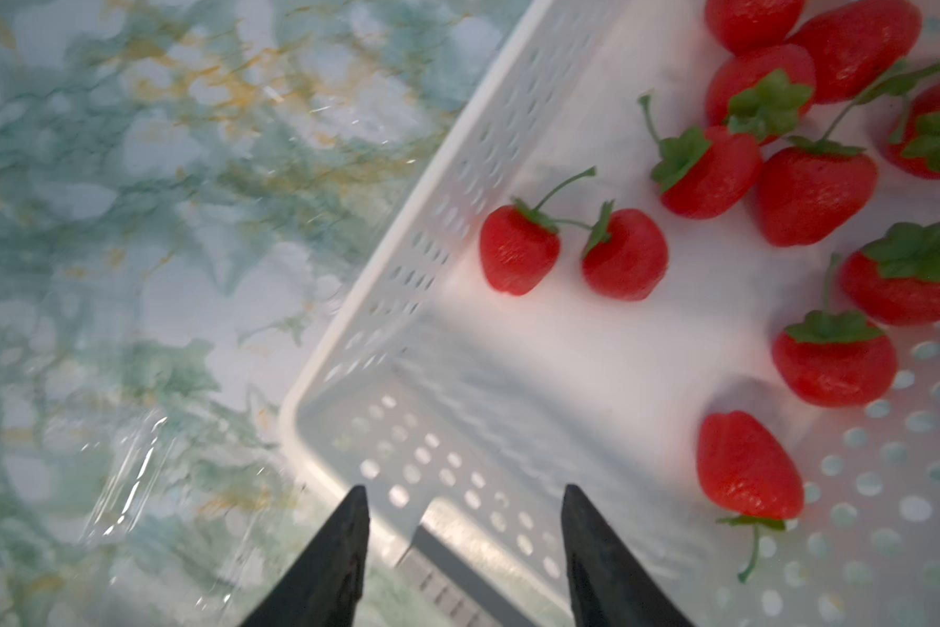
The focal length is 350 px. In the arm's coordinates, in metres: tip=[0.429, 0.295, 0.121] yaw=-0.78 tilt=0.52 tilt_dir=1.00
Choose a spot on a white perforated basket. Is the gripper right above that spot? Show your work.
White perforated basket: at (465, 398)
Going straight down, the gripper lands at: (479, 410)
Error right in the picture ≈ -0.008 m
Error up in the picture ≈ 0.006 m
Picture right, in the arm's axes = (cos(yaw), sin(yaw)) = (cos(-0.78), sin(-0.78)) = (0.711, -0.703)
Picture up, in the arm's axes = (-sin(yaw), cos(yaw)) = (0.703, 0.711)
Move = error right × picture right + error up × picture up = -0.008 × (0.711, -0.703) + 0.006 × (0.703, 0.711) = (-0.001, 0.010) m
New position = tip + move = (0.429, 0.295) + (-0.001, 0.010) = (0.428, 0.305) m
Length of the move = √((-0.001)² + 0.010²) = 0.010 m
Lined up (within 0.02 m)? 0.010 < 0.02, so yes
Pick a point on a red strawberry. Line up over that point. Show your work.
Red strawberry: at (626, 255)
Going straight down, the gripper lands at: (479, 410)
Error right in the picture ≈ 0.069 m
Error up in the picture ≈ 0.075 m
Picture right, in the arm's axes = (cos(yaw), sin(yaw)) = (cos(-0.78), sin(-0.78)) = (0.711, -0.703)
Picture up, in the arm's axes = (-sin(yaw), cos(yaw)) = (0.703, 0.711)
Move = error right × picture right + error up × picture up = 0.069 × (0.711, -0.703) + 0.075 × (0.703, 0.711) = (0.102, 0.005) m
New position = tip + move = (0.429, 0.295) + (0.102, 0.005) = (0.531, 0.300) m
Length of the move = √(0.102² + 0.005²) = 0.102 m
Lined up already (within 0.02 m)? 0.102 ≥ 0.02, so no
